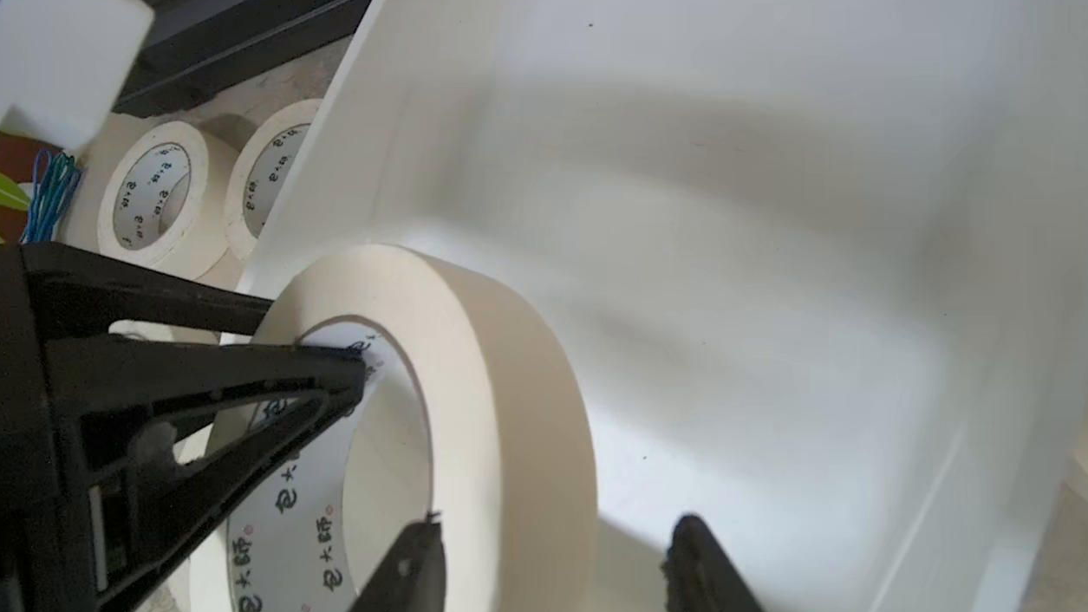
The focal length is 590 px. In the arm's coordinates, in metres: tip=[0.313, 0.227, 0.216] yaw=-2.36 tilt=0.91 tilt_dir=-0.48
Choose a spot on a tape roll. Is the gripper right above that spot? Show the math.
Tape roll: at (467, 420)
Spot straight below the gripper: (710, 505)
Error right in the image ≈ -0.025 m
Error up in the image ≈ 0.020 m
Image right, in the arm's axes = (cos(yaw), sin(yaw)) = (cos(-2.36), sin(-2.36)) = (-0.710, -0.704)
Image up, in the arm's axes = (-sin(yaw), cos(yaw)) = (0.704, -0.710)
Move = error right × image right + error up × image up = -0.025 × (-0.710, -0.704) + 0.020 × (0.704, -0.710) = (0.032, 0.003) m
New position = tip + move = (0.313, 0.227) + (0.032, 0.003) = (0.345, 0.230) m
Length of the move = √(0.032² + 0.003²) = 0.032 m
Lined up (within 0.02 m)? 0.032 ≥ 0.02, so no
